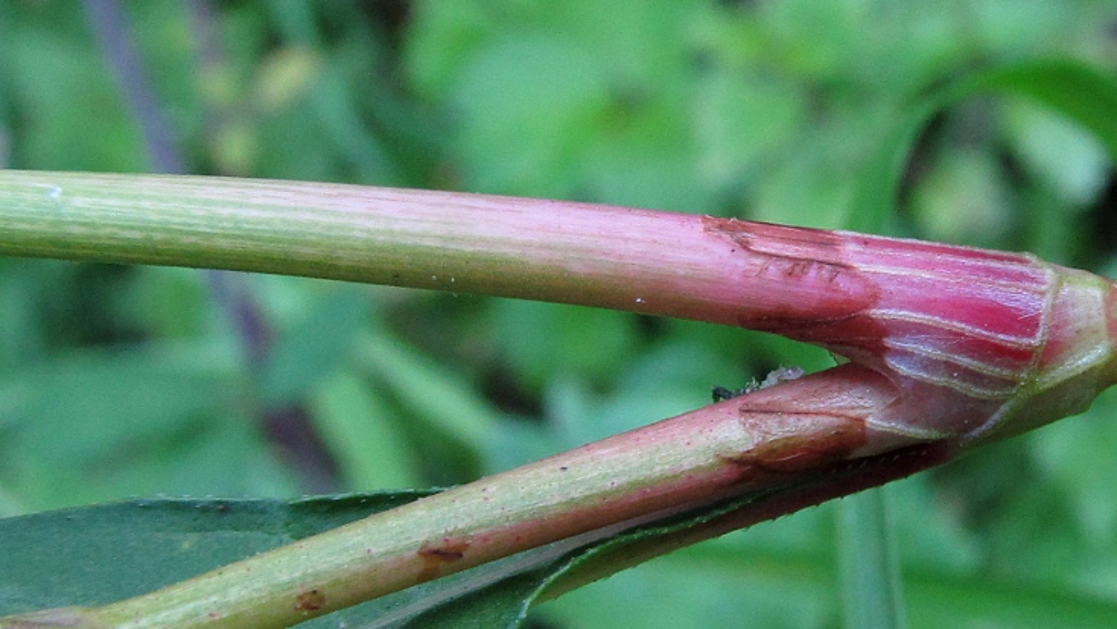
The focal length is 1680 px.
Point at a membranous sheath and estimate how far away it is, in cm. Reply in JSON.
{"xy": [938, 323], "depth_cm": 7.4}
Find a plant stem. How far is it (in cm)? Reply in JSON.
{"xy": [512, 514], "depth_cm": 7.4}
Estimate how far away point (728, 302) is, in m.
0.07
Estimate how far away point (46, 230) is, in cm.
7.1
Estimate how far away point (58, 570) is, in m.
0.08
